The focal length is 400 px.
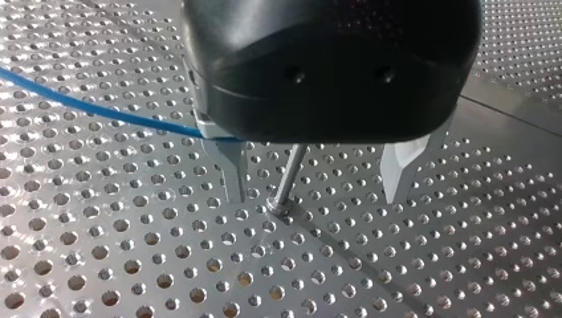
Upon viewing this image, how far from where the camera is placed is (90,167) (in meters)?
0.257

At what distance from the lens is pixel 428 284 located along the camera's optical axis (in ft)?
0.848

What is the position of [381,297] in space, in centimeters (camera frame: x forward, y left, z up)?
(24.4, -5.8, -7.6)

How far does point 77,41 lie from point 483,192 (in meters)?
0.356

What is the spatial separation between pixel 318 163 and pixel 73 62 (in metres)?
0.208

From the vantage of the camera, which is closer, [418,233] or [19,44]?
[418,233]

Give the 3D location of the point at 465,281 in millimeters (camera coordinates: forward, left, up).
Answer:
(267, -119, -73)

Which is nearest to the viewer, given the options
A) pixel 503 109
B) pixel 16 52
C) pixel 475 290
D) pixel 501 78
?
pixel 475 290

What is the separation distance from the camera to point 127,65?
1.084 feet

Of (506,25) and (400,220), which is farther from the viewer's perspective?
(506,25)

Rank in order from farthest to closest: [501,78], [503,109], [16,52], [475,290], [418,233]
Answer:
[501,78] > [503,109] > [16,52] > [418,233] > [475,290]

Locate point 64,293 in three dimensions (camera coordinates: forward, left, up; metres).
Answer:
(0.205, 0.112, -0.062)

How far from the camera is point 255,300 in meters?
0.226

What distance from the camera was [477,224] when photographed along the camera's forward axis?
30.3 cm

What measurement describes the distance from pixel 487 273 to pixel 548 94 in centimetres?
28.9

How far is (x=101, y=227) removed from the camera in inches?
9.17

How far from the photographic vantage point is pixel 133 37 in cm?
35.6

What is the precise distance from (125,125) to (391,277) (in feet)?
0.687

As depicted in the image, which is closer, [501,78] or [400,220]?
[400,220]

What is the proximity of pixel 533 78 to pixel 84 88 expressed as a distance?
1.558 feet

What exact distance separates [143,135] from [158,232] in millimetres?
81

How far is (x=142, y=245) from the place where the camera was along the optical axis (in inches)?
9.10

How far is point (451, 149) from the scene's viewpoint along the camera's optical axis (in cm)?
35.6
